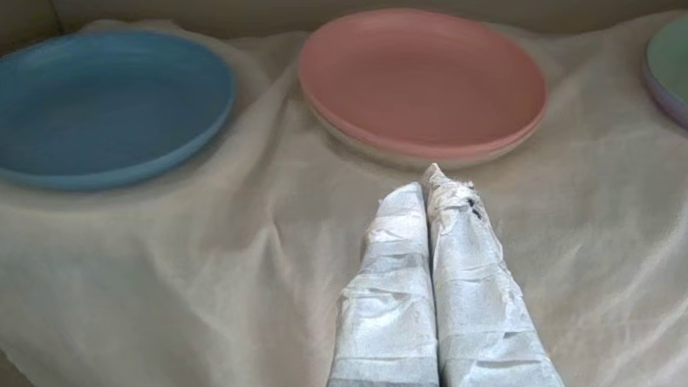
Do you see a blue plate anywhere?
Yes.
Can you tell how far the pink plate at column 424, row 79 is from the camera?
467 mm.
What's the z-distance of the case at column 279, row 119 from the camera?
I can't see the case here.
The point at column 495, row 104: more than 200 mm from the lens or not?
Yes.
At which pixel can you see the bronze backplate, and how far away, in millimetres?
The camera can't see the bronze backplate from here.
